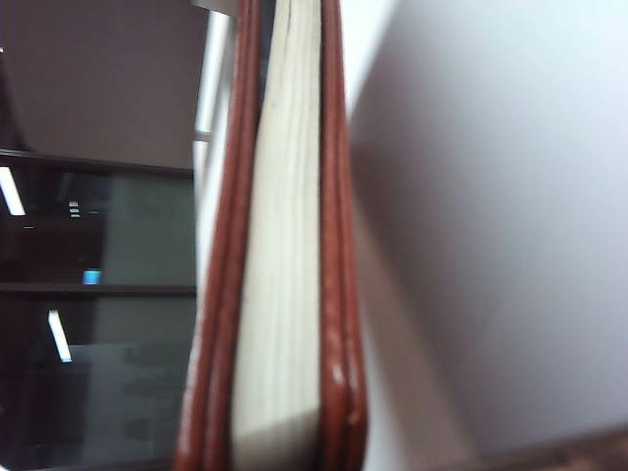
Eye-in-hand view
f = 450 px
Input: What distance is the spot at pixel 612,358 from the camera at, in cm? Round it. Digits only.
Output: 10
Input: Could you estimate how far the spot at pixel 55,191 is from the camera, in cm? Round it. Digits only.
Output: 340
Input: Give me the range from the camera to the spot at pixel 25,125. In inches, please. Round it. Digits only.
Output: 34
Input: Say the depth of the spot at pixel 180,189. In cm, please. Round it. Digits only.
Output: 363
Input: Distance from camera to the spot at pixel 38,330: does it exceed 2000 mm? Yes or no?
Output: yes
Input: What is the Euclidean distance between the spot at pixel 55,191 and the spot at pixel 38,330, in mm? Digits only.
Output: 1073
